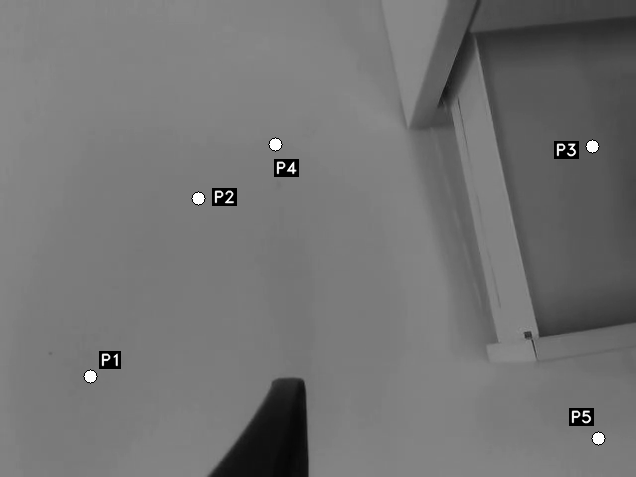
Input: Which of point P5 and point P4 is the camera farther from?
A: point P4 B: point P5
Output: A
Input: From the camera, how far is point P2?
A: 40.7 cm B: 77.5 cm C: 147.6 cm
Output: A
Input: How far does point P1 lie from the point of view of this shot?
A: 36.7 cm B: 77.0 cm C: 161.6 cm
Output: A
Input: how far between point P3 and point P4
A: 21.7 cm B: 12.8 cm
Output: A
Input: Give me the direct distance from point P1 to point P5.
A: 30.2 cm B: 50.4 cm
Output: A
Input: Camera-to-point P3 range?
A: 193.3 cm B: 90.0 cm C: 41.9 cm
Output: C
